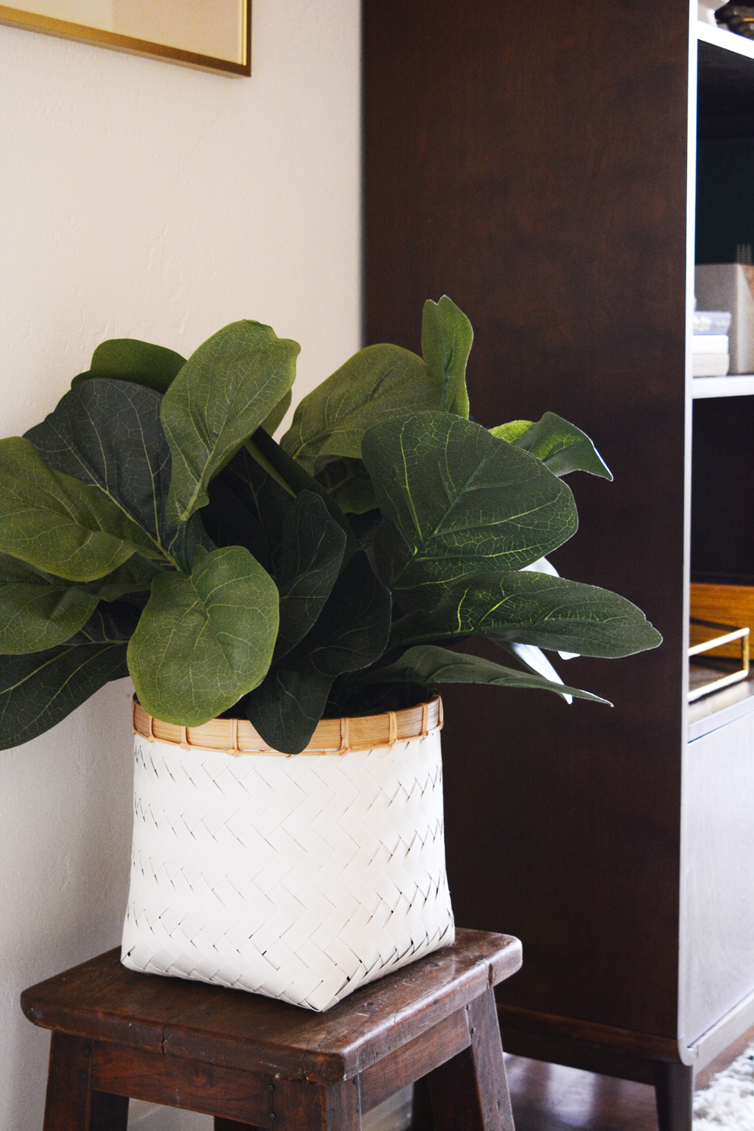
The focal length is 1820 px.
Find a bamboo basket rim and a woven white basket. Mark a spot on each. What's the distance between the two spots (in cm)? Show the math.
Bamboo basket rim: at (319, 742), depth ≈ 144.3 cm
Woven white basket: at (287, 854), depth ≈ 143.8 cm
Difference in the image plane ≈ 9.1 cm
Depth difference = 144.3 - 143.8 = 0.5 cm
Distance = √(difference in the image plane² + depth difference²) = √(9.1² + 0.5²) = 9.1 cm
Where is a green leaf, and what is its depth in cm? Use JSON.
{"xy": [531, 614], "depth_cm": 142.8}
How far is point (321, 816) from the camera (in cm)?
144.2
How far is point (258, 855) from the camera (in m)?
1.441
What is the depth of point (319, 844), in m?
1.441
